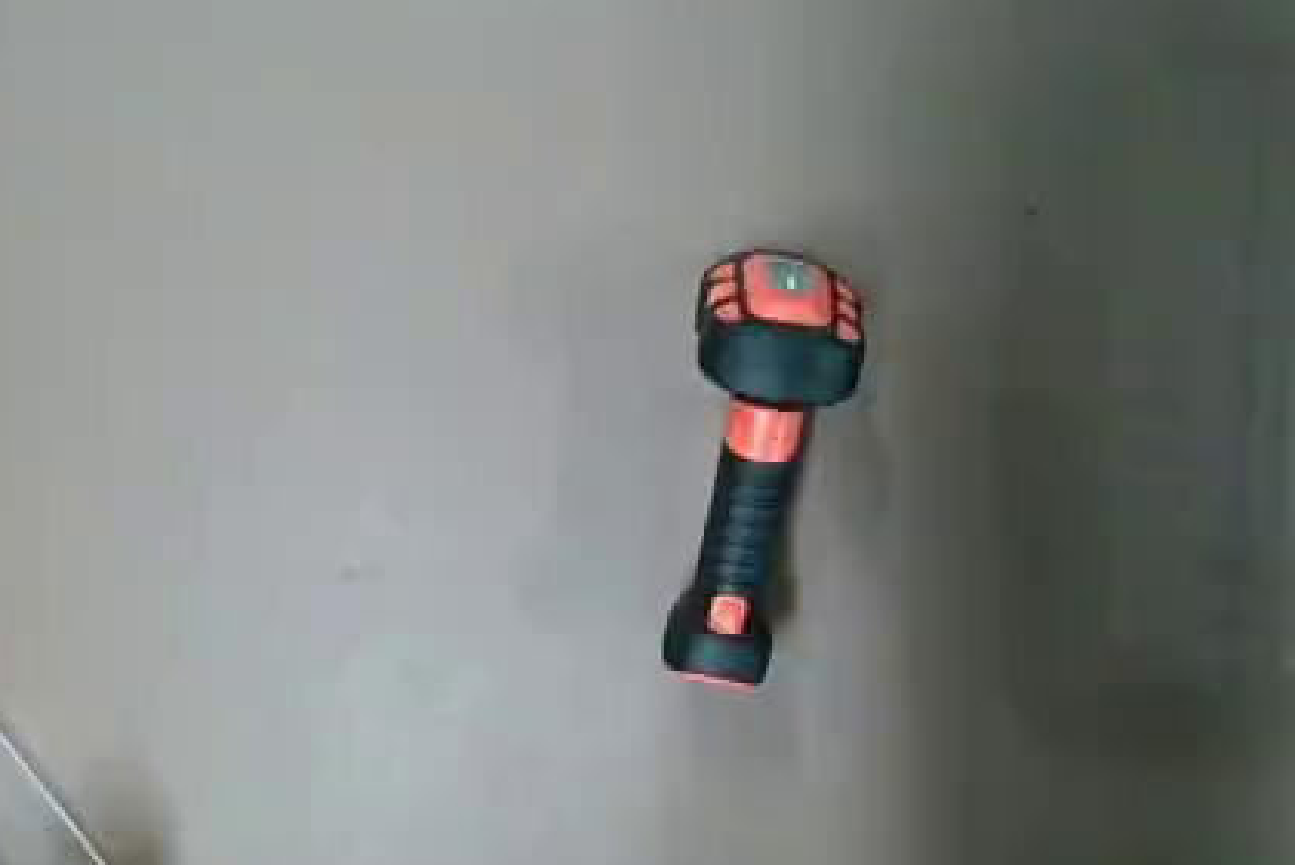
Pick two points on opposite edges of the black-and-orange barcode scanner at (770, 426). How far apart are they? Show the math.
Physical size ≈ 18.5 cm
Edges: (746, 684), (787, 258)
Size in the image = √((787 - 746)² + (684 - 258)²) = 428 px
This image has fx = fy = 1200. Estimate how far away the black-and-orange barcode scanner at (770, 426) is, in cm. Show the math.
Distance from the camera = focal length · physical size / size in the image = 1200 · 18.5 / 428 = 51.9 cm
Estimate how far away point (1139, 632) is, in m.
0.577
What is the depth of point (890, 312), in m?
0.564
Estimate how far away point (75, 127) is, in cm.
59.3
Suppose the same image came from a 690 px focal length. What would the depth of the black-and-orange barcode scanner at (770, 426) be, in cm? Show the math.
Distance from the camera = focal length · physical size / size in the image = 690 · 18.5 / 428 = 29.8 cm
